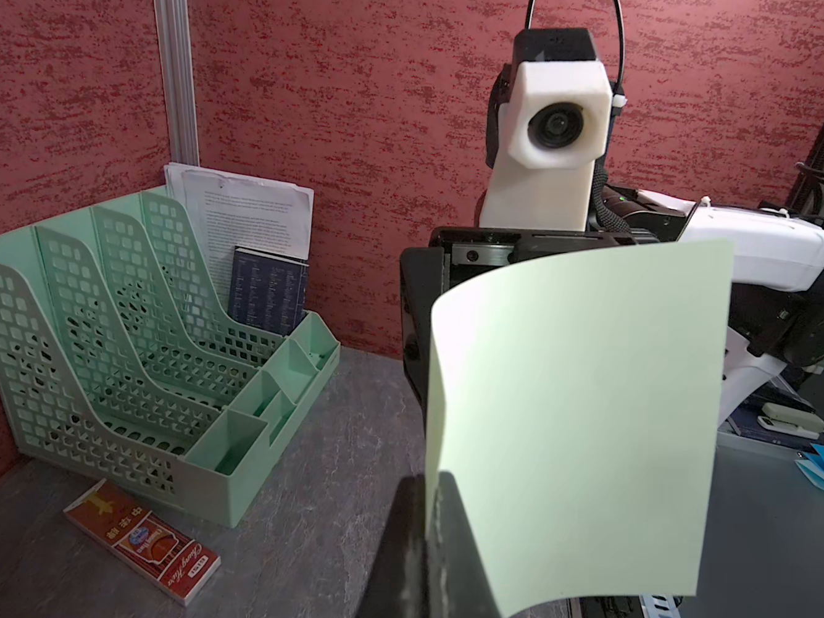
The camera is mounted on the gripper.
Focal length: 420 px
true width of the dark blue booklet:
13.3cm.
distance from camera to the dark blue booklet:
72.6cm.
